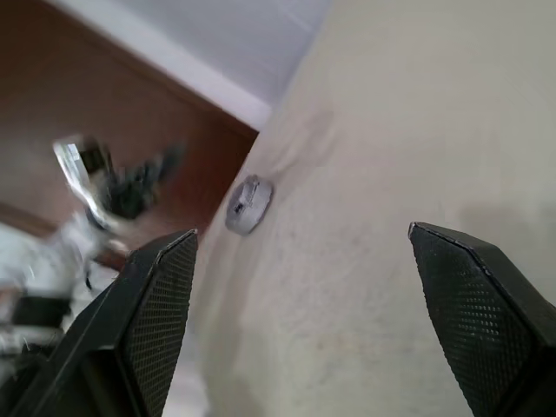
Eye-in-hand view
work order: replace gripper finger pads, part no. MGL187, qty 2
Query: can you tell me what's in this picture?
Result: it's a tilted view past two black gripper fingers of a pale beige surface with a small grey object on it, and blurry white and black equipment off to the left.
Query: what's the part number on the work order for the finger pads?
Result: the part number is MGL187.
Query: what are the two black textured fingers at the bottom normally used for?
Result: they're used for gripping and picking things up.
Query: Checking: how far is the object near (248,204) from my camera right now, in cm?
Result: The camera is 51.0cm from the object near (248,204).
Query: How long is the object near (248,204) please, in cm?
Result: I make the object near (248,204) about 9.4cm.
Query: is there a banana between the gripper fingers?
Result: no, there's no banana between them.
